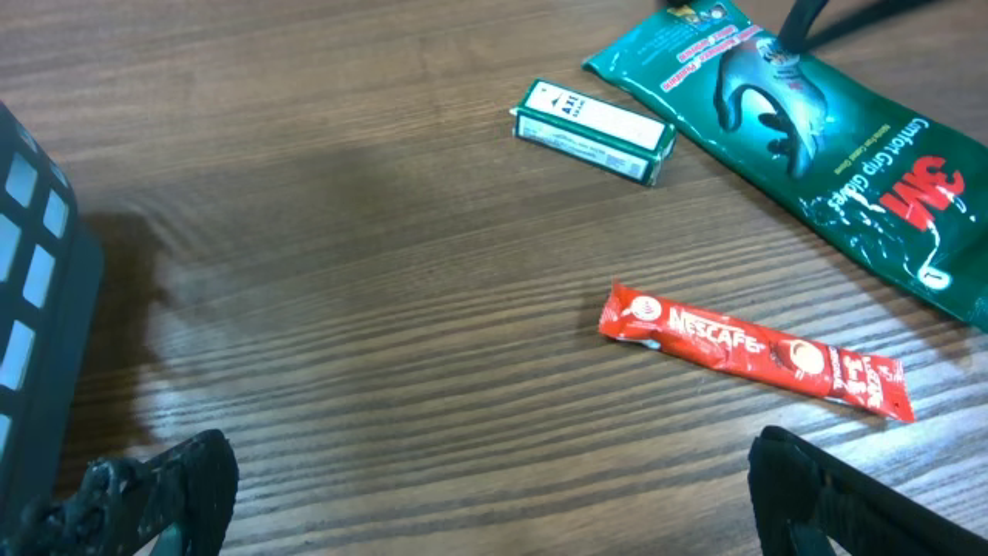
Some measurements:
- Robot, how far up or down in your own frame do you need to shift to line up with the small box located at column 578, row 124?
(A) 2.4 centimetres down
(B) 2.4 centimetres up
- B
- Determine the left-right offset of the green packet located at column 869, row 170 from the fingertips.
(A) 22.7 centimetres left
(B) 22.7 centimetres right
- B
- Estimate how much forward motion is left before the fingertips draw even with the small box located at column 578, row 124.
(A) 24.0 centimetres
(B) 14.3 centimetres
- A
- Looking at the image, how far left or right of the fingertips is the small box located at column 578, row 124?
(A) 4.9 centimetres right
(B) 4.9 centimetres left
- A
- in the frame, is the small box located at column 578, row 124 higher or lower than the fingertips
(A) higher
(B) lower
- A
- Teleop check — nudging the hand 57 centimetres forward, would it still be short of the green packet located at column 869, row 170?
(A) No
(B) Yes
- A
